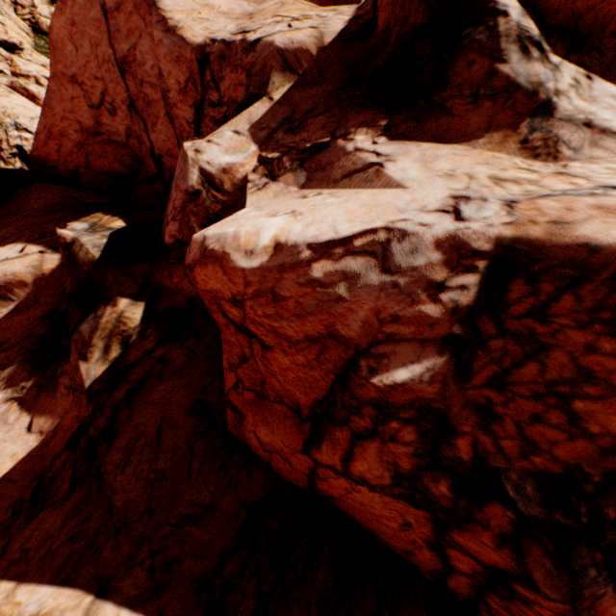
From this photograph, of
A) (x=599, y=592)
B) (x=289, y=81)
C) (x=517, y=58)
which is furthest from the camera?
(x=289, y=81)

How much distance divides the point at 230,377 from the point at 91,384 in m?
4.67

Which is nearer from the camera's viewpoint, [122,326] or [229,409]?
[229,409]

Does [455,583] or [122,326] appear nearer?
[455,583]

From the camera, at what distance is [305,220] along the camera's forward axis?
22.8 feet

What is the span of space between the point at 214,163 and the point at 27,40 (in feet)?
129

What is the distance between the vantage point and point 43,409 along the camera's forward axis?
10344mm

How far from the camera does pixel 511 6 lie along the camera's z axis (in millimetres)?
9773

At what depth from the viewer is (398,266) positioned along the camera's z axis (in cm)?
587

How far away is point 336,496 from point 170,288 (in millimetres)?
8785

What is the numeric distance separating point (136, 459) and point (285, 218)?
7747 millimetres

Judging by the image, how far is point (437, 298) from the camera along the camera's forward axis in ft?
18.5

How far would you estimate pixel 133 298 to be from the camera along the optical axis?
36.2 feet

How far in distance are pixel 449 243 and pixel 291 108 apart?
9495 mm

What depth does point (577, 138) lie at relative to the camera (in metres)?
7.81

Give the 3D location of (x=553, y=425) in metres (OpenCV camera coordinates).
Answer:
(3.71, 1.78, 4.65)

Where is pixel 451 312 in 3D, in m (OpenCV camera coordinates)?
(2.60, 0.08, 5.57)

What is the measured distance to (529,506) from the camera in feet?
15.4

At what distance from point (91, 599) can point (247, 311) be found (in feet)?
22.3

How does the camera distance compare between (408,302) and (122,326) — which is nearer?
(408,302)

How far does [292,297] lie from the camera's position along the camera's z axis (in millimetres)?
6250

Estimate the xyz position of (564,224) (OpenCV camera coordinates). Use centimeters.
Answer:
(451, -146, 541)

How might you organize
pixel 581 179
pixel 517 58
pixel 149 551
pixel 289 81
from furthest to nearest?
pixel 289 81 → pixel 517 58 → pixel 149 551 → pixel 581 179
